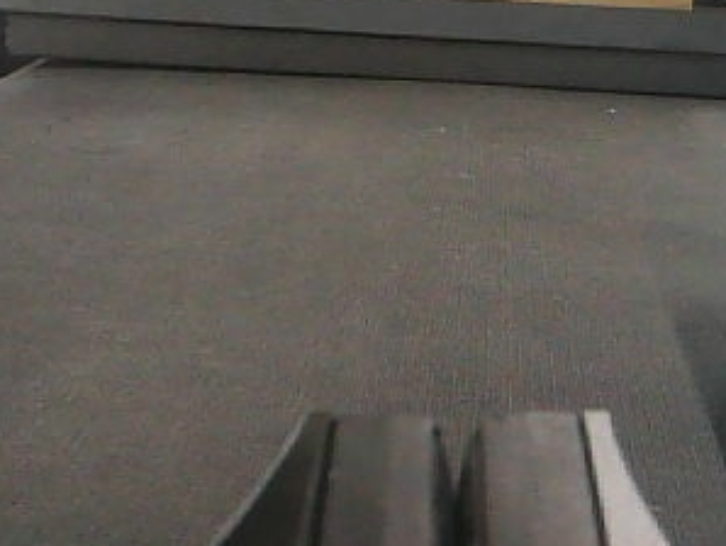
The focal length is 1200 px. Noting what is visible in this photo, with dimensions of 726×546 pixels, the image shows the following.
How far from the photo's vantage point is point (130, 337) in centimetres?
56.1

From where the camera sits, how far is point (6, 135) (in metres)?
0.886

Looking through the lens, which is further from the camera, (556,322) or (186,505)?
(556,322)

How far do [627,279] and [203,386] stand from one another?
9.50 inches

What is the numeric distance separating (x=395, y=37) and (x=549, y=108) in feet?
0.567

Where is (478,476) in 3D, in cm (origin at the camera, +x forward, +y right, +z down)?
(9.8, 0.9, 1.6)

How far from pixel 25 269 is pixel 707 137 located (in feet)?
1.709

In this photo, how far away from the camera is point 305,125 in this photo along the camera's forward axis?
2.992 feet

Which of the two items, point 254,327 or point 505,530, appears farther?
point 254,327

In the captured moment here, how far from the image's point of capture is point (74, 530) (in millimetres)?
416

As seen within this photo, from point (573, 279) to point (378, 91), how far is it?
0.434 metres

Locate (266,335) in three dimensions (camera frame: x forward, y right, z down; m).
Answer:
(0.561, -0.044, 0.028)

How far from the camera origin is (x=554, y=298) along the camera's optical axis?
1.989ft

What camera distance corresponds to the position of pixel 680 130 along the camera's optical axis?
36.44 inches

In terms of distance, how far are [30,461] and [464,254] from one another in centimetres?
28.0

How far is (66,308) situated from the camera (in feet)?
1.941

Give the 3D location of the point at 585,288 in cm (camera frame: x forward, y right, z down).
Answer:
(61.7, 11.4, 0.8)

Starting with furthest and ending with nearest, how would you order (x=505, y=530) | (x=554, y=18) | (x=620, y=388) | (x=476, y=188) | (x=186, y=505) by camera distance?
(x=554, y=18)
(x=476, y=188)
(x=620, y=388)
(x=186, y=505)
(x=505, y=530)

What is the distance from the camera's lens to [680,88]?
1.044 metres

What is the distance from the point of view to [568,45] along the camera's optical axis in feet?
3.429

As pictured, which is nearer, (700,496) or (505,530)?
(505,530)

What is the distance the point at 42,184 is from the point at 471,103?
0.373m

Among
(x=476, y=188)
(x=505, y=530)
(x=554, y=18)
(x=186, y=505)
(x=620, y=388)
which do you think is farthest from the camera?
(x=554, y=18)
